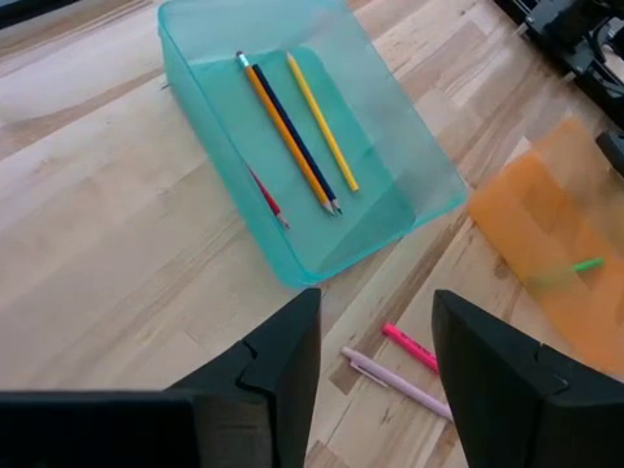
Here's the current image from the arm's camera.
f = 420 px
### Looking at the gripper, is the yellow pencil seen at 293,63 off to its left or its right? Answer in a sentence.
I'm going with left.

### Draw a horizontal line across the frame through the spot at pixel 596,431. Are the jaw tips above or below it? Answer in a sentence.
The jaw tips appear above the spot at pixel 596,431 in the frame.

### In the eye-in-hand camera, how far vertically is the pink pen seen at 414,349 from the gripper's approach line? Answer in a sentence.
Nudge it 16.9 cm down.

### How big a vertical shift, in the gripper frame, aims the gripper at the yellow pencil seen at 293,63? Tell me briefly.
Should be 7.7 cm up.

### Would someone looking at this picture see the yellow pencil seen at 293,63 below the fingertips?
No.

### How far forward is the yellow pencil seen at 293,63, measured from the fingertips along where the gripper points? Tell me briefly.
Looks like 38.5 cm.

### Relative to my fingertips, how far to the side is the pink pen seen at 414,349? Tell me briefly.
Approximately 5.0 cm to the right.

